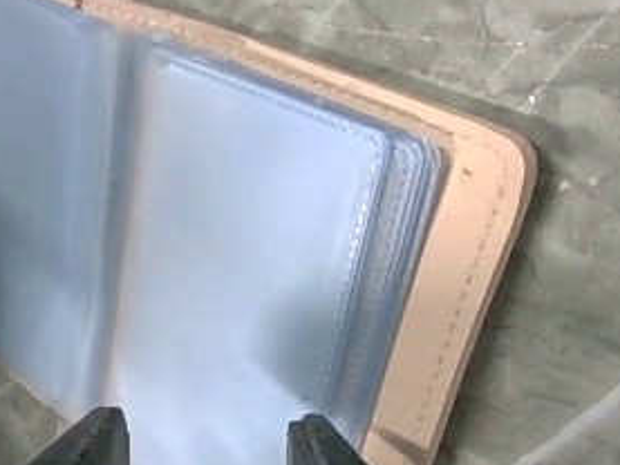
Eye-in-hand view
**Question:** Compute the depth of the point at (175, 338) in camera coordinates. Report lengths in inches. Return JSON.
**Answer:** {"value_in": 7.2}

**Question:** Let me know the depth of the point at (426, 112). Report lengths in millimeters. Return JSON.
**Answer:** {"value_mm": 143}

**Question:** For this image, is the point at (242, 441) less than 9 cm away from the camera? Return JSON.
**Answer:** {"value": false}

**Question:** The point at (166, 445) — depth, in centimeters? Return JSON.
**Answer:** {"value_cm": 19.3}

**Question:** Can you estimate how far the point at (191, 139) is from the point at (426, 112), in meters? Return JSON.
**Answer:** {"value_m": 0.049}

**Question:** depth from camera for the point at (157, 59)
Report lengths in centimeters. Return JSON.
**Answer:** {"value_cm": 17.1}

